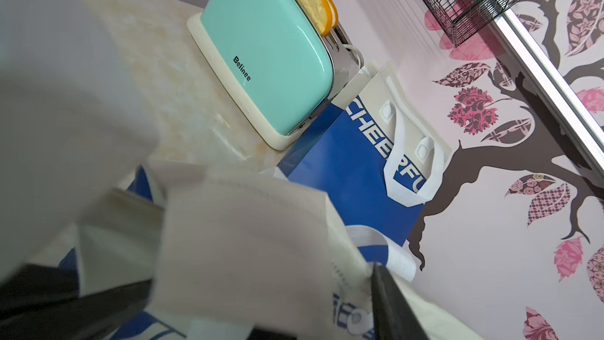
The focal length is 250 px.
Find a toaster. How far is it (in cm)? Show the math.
Pixel: (282, 69)
Edges: (226, 89), (305, 12)
Apparent span = √((305 − 226)² + (89 − 12)²) = 110 px
Actual span ≈ 18.4 cm
Distance = focal length × actual span ÷ apparent span = 250 × 18.4 ÷ 110 = 41.8 cm
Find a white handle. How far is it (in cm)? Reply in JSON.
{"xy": [400, 195], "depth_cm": 35.6}
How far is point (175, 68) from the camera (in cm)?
39.7
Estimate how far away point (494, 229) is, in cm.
49.3
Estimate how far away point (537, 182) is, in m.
0.450
